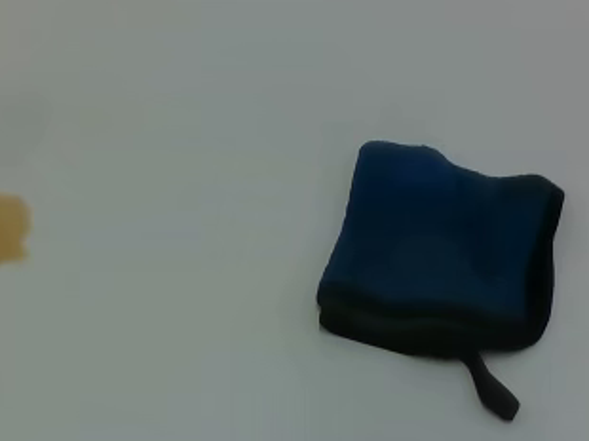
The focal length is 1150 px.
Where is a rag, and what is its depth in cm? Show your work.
Location: (439, 248)
Edge pixels: (337, 242), (550, 306)
Size in the image = sqrt((550 - 337)^2 + (306 - 242)^2) = 222 px
Real size: about 10.3 cm
Distance = focal length * real size / size in the image = 1150 * 10.3 / 222 = 53.4 cm
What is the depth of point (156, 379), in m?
0.543
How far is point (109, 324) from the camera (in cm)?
56.2
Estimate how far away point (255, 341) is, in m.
0.551
